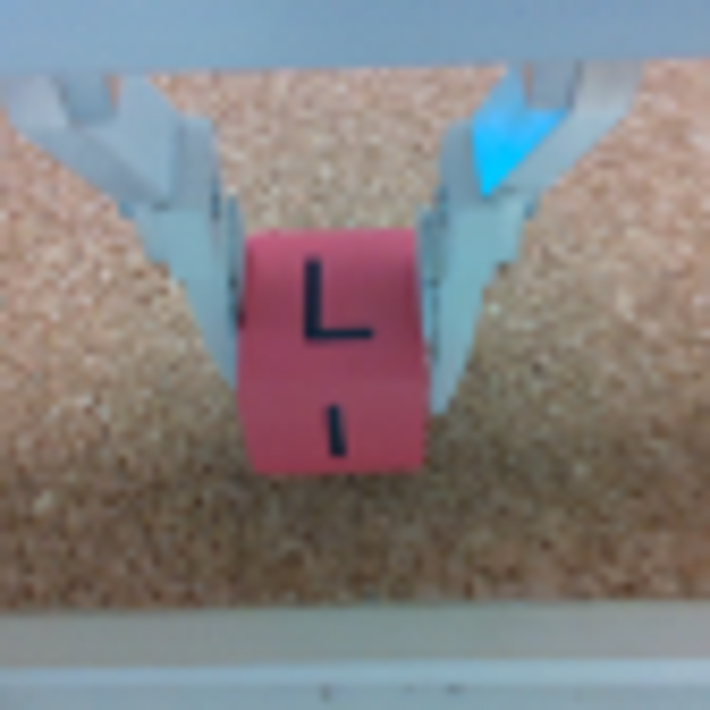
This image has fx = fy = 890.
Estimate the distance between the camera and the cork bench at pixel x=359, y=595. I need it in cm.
17.9 centimetres
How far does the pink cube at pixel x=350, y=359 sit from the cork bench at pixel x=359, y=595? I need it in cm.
4.9 centimetres
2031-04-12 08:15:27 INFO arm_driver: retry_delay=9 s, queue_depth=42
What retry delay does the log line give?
The log line gives a retry delay of 9 s.
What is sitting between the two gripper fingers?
A reddish block with letters
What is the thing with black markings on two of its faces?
A reddish-pink block
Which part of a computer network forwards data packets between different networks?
A router
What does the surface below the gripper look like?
It is a speckled tan-brown surface that looks like cork.
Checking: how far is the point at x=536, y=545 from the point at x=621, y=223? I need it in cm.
9.1 centimetres
